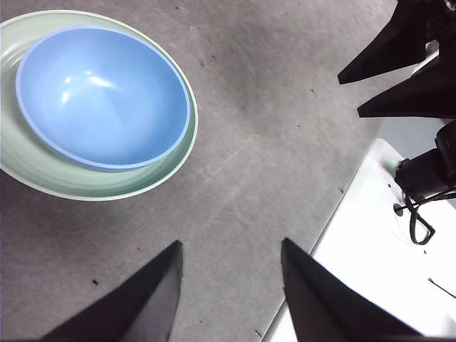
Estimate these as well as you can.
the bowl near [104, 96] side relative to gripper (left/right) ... left
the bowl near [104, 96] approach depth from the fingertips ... 19.9 cm
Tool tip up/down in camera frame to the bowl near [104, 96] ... up
